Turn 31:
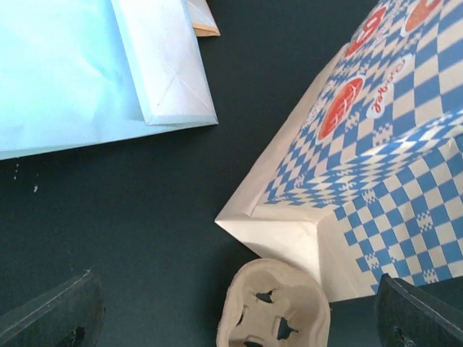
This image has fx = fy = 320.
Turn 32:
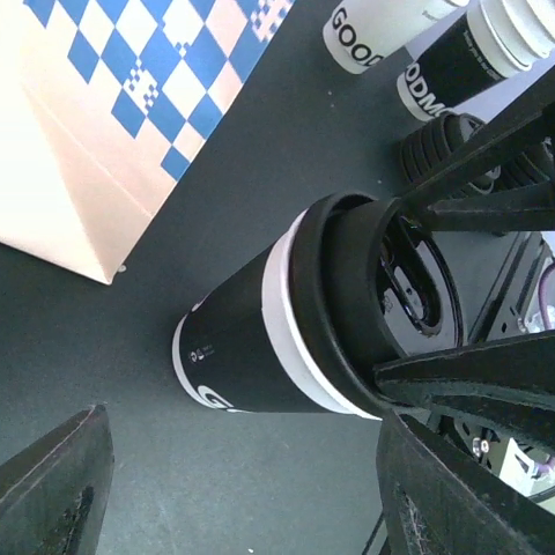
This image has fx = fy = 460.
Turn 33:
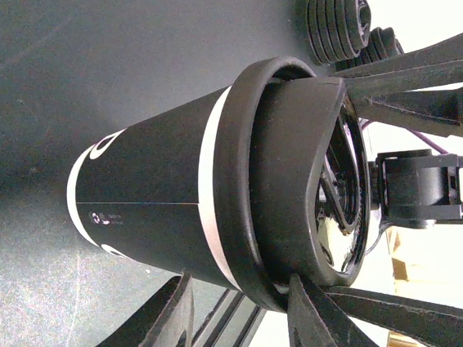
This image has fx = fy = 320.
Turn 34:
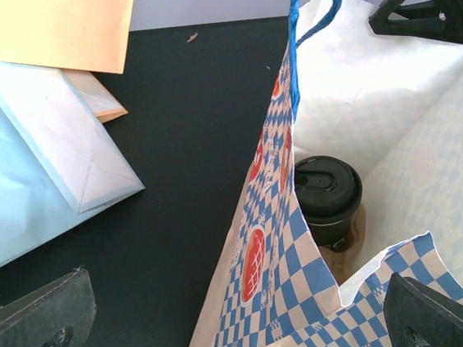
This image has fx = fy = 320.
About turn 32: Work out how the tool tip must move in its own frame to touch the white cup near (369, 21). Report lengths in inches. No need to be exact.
Right 4 in, up 4 in, forward 16 in
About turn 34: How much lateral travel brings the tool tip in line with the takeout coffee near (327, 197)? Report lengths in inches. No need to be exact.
Right 4 in
